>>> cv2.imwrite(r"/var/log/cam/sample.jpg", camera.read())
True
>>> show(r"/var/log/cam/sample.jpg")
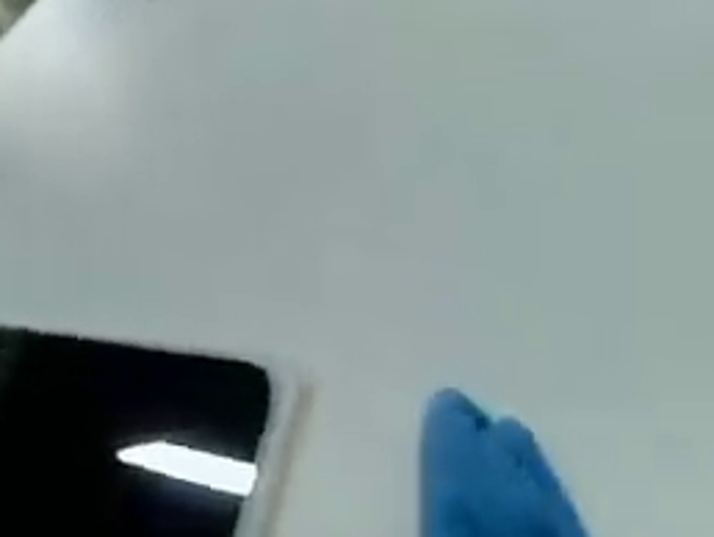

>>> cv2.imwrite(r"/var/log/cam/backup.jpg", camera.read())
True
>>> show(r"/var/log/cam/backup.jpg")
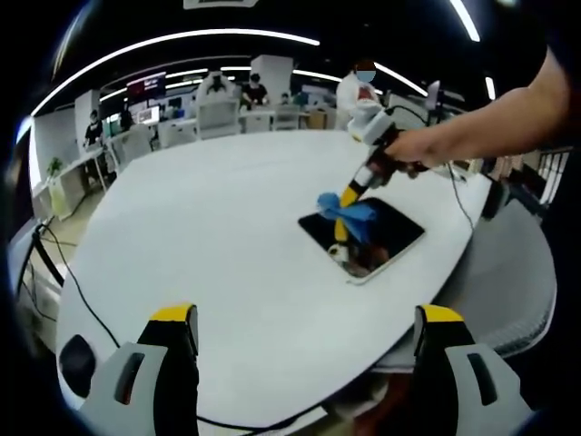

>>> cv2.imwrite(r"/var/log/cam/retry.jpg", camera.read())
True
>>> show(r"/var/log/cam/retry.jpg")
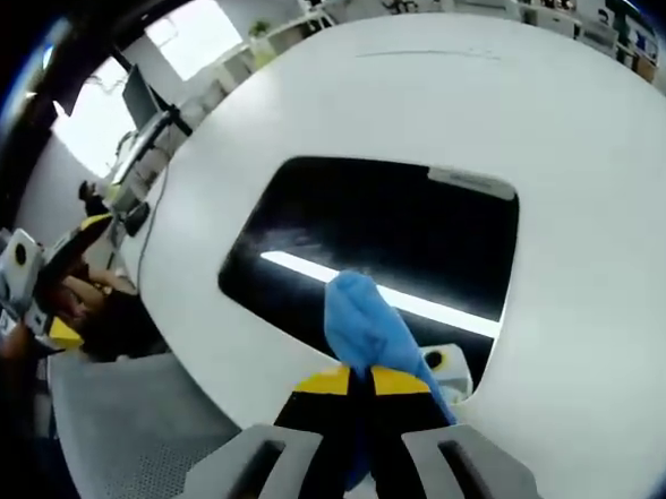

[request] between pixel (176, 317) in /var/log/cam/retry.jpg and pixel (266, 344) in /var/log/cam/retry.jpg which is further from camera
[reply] Pixel (176, 317) in /var/log/cam/retry.jpg is the more distant one.
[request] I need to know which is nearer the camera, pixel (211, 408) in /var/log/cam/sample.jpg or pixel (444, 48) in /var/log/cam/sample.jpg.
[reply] Pixel (211, 408) in /var/log/cam/sample.jpg is closer to the camera.
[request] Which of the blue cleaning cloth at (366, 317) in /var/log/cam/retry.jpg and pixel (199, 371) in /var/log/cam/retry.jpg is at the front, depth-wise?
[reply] the blue cleaning cloth at (366, 317) in /var/log/cam/retry.jpg
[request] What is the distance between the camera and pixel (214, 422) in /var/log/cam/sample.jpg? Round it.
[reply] It's about 7in away.
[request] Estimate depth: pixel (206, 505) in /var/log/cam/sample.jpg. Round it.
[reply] Looks like 6in.
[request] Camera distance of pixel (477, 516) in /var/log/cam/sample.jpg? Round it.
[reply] It's 4in away.
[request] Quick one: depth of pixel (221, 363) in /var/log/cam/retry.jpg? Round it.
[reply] Roughly 7in from the viewpoint.
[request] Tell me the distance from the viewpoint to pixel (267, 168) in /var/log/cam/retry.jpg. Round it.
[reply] Roughly 11in.
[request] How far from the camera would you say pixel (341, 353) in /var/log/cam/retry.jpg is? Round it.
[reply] It's roughly 4in from the lens.
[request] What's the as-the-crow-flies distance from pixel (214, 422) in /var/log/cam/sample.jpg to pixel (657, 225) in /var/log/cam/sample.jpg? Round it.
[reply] 6in or so.
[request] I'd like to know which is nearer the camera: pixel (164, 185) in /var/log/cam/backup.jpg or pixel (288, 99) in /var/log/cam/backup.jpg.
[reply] Pixel (164, 185) in /var/log/cam/backup.jpg is closest.
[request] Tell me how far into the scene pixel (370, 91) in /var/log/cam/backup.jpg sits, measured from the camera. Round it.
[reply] 58in or so.
